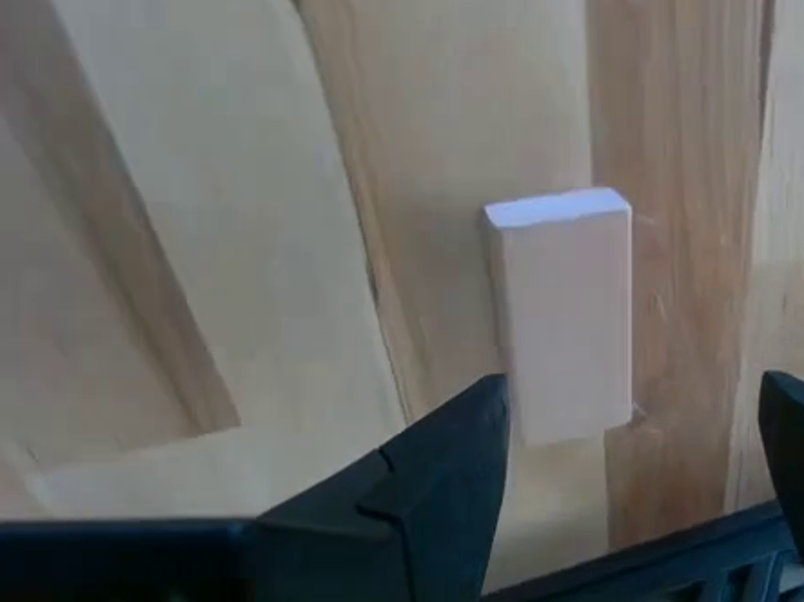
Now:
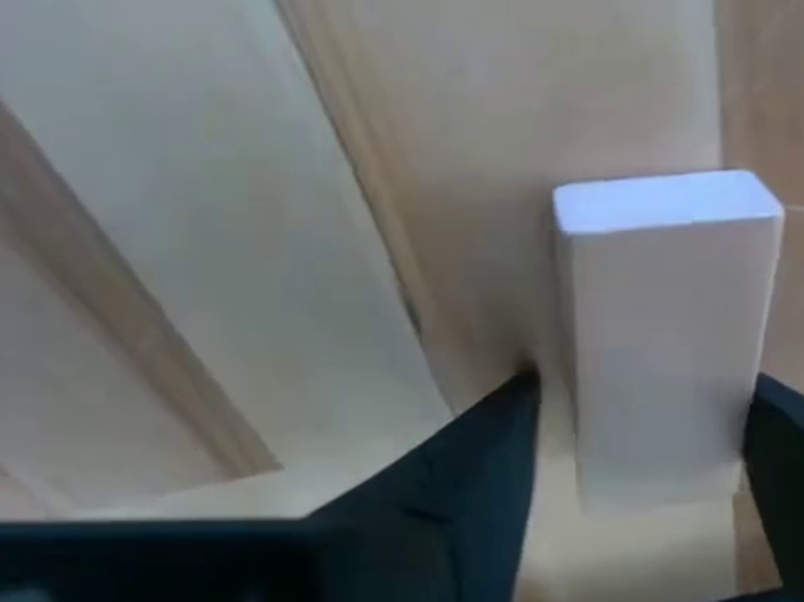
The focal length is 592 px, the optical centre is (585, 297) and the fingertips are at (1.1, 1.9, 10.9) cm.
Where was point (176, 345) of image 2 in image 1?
[178, 306]
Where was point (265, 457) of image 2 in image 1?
[229, 414]
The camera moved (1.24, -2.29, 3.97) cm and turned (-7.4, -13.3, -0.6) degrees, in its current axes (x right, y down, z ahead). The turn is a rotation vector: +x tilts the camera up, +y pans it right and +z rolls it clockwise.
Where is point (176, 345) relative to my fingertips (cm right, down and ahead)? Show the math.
Same point in image 1: (178, 306)
Lens distortion: small
Corrected for the turn = (178, 306) rotated by (7.4, 13.3, 0.6) degrees = (354, 229)
Disparity in x = 354 - 176 = 178 px
Pixels from centre = 354 - 585 = -231 px
Depth = (focal length * move right - pixels from centre * move ahead) / disparity = (592 * 1.24 - (-231) * 3.97) / 178 = (734.08 - (-917.07)) / 178 = 1651.15 / 178 = 9.3 cm
Right of the camera = (x - centre x) * depth / focal length = (176 - 585) * 9.3 / 592 = -6.4 cm
Down from the camera = (y - centre y) * depth / focal length = (345 - 297) * 9.3 / 592 = 0.8 cm
From the fingertips = (right, down, depth) - fingertips = (-6.4, 0.8, 9.3) - (1.1, 1.9, 10.9) = (-7.5, -1.1, -1.6) cm
Would the fingertips close on that exact spot? no
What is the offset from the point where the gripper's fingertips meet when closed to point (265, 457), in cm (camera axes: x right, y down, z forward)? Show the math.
Same point in image 1: (229, 414)
Lens distortion: small
Corrected for the turn = (229, 414) rotated by (7.4, 13.3, 0.6) degrees = (399, 326)
Disparity in x = 399 - 265 = 134 px
Pixels from centre = 399 - 585 = -186 px
Depth = (focal length * move right - pixels from centre * move ahead) / disparity = (592 * 1.24 - (-186) * 3.97) / 134 = (734.08 - (-738.42)) / 134 = 1472.5 / 134 = 11.0 cm
Right of the camera = (x - centre x) * depth / focal length = (265 - 585) * 11.0 / 592 = -5.9 cm
Down from the camera = (y - centre y) * depth / focal length = (457 - 297) * 11.0 / 592 = 3.0 cm
From the fingertips = (right, down, depth) - fingertips = (-5.9, 3.0, 11.0) - (1.1, 1.9, 10.9) = (-7.0, 1.1, 0.1) cm
Would the fingertips close on that exact spot? no
